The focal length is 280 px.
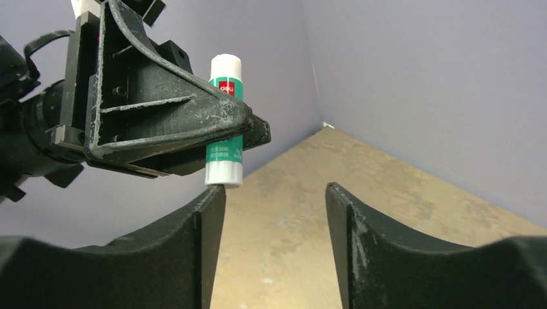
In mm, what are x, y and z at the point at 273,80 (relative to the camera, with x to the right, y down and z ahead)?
(-15, -225, 812)

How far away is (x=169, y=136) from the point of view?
136 mm

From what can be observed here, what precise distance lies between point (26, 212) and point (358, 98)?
0.846 metres

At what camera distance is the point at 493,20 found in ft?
1.368

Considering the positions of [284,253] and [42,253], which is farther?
[284,253]

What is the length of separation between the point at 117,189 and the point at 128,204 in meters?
0.054

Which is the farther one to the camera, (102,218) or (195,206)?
(102,218)

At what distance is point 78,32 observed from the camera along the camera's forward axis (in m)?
0.163

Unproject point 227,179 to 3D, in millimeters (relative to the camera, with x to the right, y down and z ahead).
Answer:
(-25, 10, 137)

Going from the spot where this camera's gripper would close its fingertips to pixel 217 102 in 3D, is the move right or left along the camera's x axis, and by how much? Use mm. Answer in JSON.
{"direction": "left", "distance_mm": 28}

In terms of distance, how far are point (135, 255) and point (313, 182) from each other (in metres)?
0.701

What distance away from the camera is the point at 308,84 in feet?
2.890

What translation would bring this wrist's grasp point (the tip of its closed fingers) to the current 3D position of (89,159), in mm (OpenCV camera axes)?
(-102, -25, 4)

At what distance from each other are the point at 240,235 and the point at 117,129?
56.8cm

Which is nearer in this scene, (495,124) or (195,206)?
(195,206)

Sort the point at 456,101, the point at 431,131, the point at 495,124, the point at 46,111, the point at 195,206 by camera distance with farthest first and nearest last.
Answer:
the point at 431,131
the point at 456,101
the point at 495,124
the point at 46,111
the point at 195,206

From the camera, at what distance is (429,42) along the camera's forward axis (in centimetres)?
51.8

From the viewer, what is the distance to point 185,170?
0.184 m

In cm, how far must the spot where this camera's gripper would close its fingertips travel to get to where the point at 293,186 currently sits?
62.0

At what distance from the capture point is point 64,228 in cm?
67.4

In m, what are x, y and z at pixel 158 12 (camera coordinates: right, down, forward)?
(-0.097, -0.118, 0.224)

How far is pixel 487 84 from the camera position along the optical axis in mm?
470

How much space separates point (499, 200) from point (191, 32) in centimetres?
75.4

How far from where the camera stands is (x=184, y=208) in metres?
0.115

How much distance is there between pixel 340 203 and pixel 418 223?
53.5cm

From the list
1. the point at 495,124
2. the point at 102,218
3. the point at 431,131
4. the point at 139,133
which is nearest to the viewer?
the point at 139,133

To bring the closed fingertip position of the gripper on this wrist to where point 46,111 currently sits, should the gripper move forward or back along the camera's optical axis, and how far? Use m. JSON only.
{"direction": "forward", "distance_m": 0.031}
